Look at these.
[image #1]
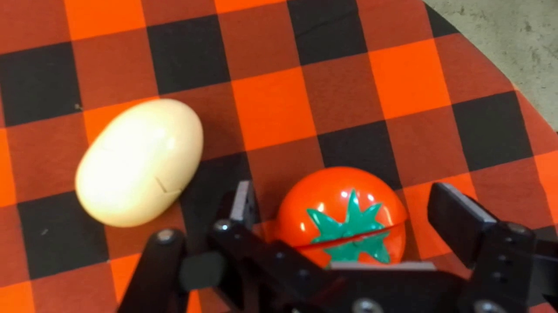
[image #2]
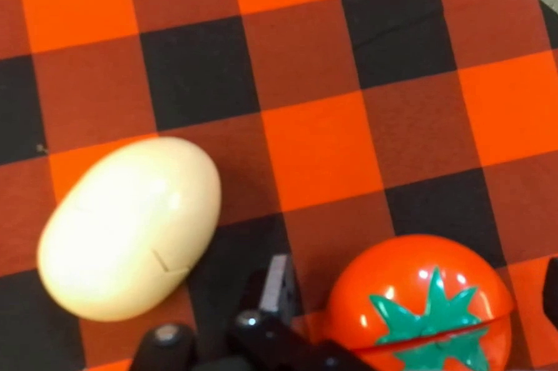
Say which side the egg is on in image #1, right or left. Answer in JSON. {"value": "left"}
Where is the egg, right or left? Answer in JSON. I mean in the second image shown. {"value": "left"}
